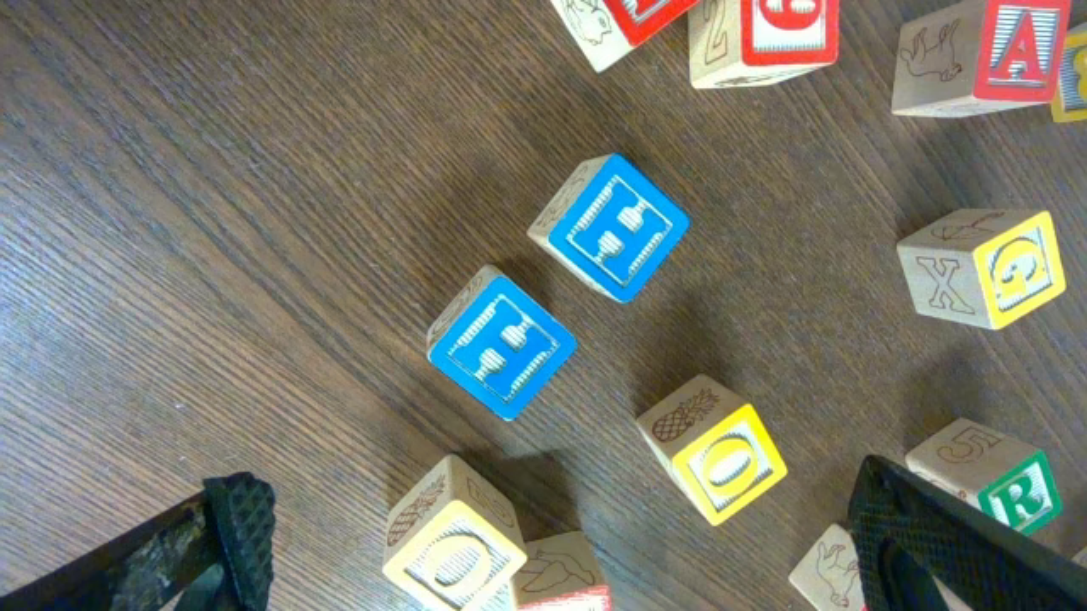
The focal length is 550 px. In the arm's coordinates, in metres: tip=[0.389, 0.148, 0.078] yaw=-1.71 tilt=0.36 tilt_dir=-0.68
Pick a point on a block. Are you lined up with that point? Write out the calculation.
Block: at (608, 228)
Where the gripper would land: (500, 398)
Gap right in the picture ≈ 0.029 m
Gap up in the picture ≈ 0.046 m
Picture right, in the arm's axes = (cos(yaw), sin(yaw)) = (cos(-1.71), sin(-1.71)) = (-0.139, -0.990)
Picture up, in the arm's axes = (-sin(yaw), cos(yaw)) = (0.990, -0.139)
Move = gap right · picture right + gap up · picture up = 0.029 · (-0.139, -0.990) + 0.046 · (0.990, -0.139) = (0.042, -0.035) m
New position = tip + move = (0.389, 0.148) + (0.042, -0.035) = (0.431, 0.113) m
Length of the move = √(0.042² + (-0.035)²) = 0.055 m
Lined up (within 0.02 m)? 0.055 ≥ 0.02, so no
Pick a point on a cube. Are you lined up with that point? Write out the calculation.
Cube: at (979, 260)
Where the gripper would land: (500, 398)
Gap right in the picture ≈ 0.154 m
Gap up in the picture ≈ 0.039 m
Picture right, in the arm's axes = (cos(yaw), sin(yaw)) = (cos(-1.71), sin(-1.71)) = (-0.139, -0.990)
Picture up, in the arm's axes = (-sin(yaw), cos(yaw)) = (0.990, -0.139)
Move = gap right · picture right + gap up · picture up = 0.154 · (-0.139, -0.990) + 0.039 · (0.990, -0.139) = (0.017, -0.158) m
New position = tip + move = (0.389, 0.148) + (0.017, -0.158) = (0.406, -0.010) m
Length of the move = √(0.017² + (-0.158)²) = 0.159 m
Lined up (within 0.02 m)? 0.159 ≥ 0.02, so no
